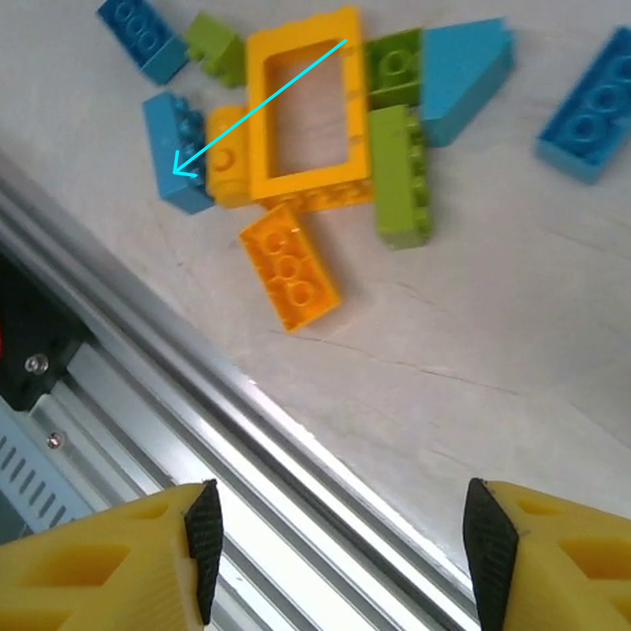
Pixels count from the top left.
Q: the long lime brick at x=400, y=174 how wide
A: Around 2.6 centimeters.
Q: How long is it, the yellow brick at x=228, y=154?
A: Around 5.4 centimeters.
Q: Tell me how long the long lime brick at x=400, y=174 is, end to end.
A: Around 6.8 centimeters.
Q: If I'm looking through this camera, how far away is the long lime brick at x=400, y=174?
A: Around 25.0 centimeters.
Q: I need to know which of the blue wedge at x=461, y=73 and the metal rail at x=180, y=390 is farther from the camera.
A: The metal rail.
